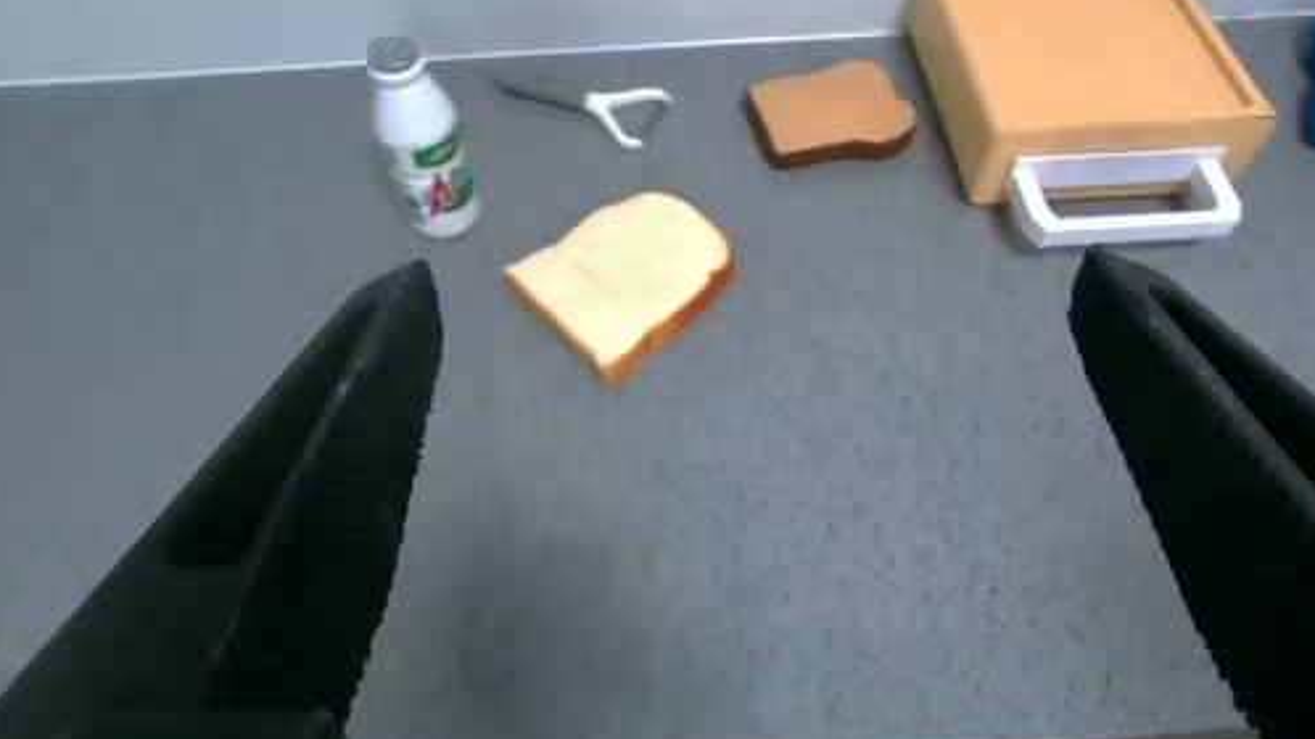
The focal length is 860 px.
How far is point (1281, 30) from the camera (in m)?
0.749
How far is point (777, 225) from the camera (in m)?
0.616
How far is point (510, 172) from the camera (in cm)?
64.8
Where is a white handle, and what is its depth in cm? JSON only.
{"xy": [1189, 164], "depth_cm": 59.5}
